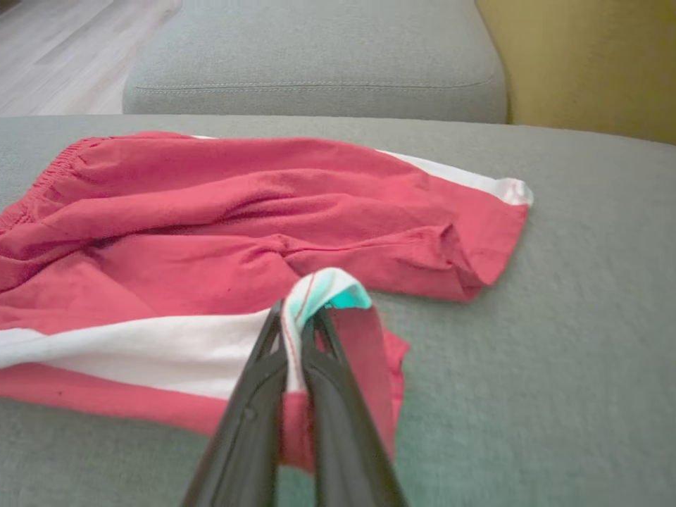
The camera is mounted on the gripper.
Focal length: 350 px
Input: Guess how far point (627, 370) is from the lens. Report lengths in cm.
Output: 18.4 cm.
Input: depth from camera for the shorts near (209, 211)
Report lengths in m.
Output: 0.205 m.
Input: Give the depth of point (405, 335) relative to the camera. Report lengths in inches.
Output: 7.4 in.
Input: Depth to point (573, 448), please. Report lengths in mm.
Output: 158 mm.
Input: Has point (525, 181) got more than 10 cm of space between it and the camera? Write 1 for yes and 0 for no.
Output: 1
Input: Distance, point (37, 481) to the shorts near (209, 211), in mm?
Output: 162 mm.
